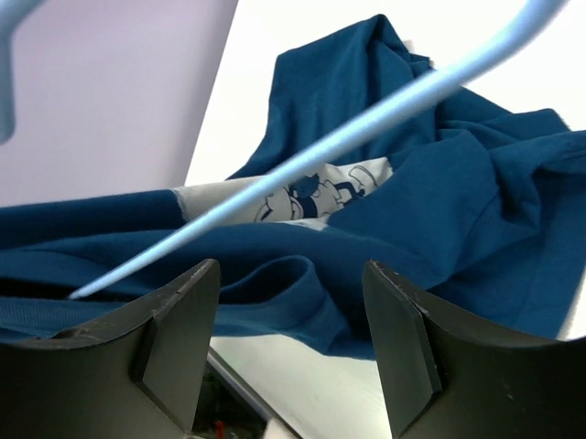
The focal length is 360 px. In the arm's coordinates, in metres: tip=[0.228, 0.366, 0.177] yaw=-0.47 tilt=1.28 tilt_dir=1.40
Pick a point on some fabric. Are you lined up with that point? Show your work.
Fabric: pixel (464, 198)
Going straight down, the gripper lands at: (451, 292)
Error right in the image ≈ 0.026 m
Error up in the image ≈ 0.057 m
Image right, in the arm's axes = (cos(yaw), sin(yaw)) = (cos(-0.47), sin(-0.47)) = (0.892, -0.453)
Image up, in the arm's axes = (-sin(yaw), cos(yaw)) = (0.453, 0.892)
Move = error right × image right + error up × image up = 0.026 × (0.892, -0.453) + 0.057 × (0.453, 0.892) = (0.049, 0.039) m
Goal = tip + move = (0.228, 0.366) + (0.049, 0.039) = (0.277, 0.405) m
Distance to move = √(0.049² + 0.039²) = 0.063 m
Lined up (within 0.02 m)? 0.063 ≥ 0.02, so no
